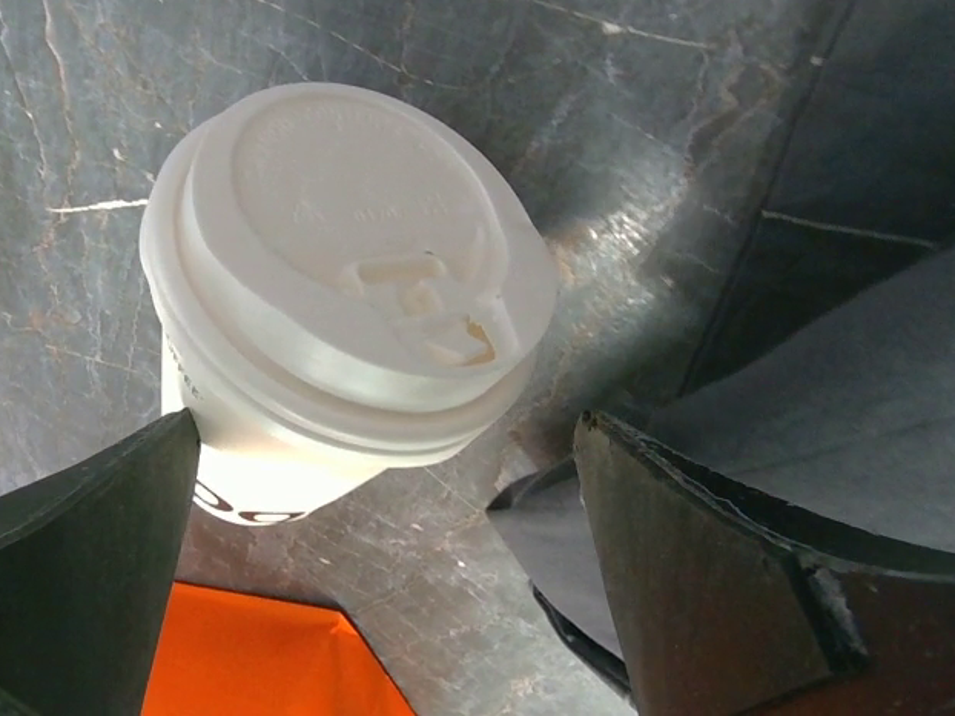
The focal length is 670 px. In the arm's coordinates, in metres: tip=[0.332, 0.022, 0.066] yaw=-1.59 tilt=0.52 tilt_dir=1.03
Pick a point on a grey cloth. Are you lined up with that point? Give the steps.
Grey cloth: at (882, 423)
Going straight down, the gripper lands at: (385, 424)
Error right in the picture ≈ 0.089 m
Error up in the picture ≈ 0.025 m
Picture right, in the arm's axes = (cos(yaw), sin(yaw)) = (cos(-1.59), sin(-1.59)) = (-0.019, -1.000)
Picture up, in the arm's axes = (-sin(yaw), cos(yaw)) = (1.000, -0.019)
Move = error right × picture right + error up × picture up = 0.089 × (-0.019, -1.000) + 0.025 × (1.000, -0.019) = (0.023, -0.089) m
Target = tip + move = (0.332, 0.022) + (0.023, -0.089) = (0.355, -0.067) m
Distance to move = √(0.023² + (-0.089)²) = 0.092 m
Lined up (within 0.02 m)? 0.092 ≥ 0.02, so no
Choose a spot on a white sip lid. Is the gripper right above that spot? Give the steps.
White sip lid: at (353, 278)
Going straight down, the gripper lands at: (385, 424)
Error right in the picture ≈ -0.002 m
Error up in the picture ≈ 0.042 m
Picture right, in the arm's axes = (cos(yaw), sin(yaw)) = (cos(-1.59), sin(-1.59)) = (-0.019, -1.000)
Picture up, in the arm's axes = (-sin(yaw), cos(yaw)) = (1.000, -0.019)
Move = error right × picture right + error up × picture up = -0.002 × (-0.019, -1.000) + 0.042 × (1.000, -0.019) = (0.042, 0.001) m
Target = tip + move = (0.332, 0.022) + (0.042, 0.001) = (0.374, 0.023) m
Distance to move = √(0.042² + 0.001²) = 0.042 m
Lined up (within 0.02 m)? 0.042 ≥ 0.02, so no
